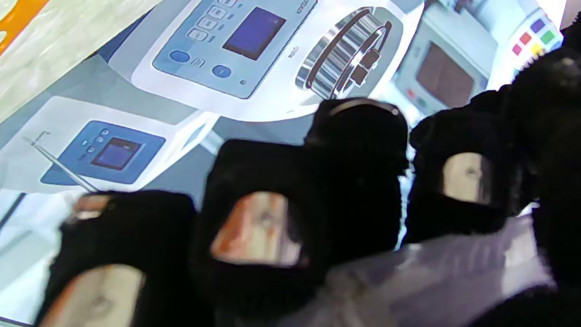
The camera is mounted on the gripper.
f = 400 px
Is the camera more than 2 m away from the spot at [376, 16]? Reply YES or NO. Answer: NO
